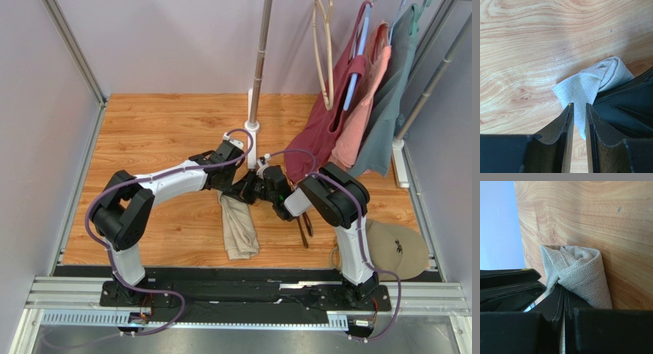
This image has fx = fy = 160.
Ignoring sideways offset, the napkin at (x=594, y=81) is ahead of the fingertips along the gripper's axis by two centimetres.
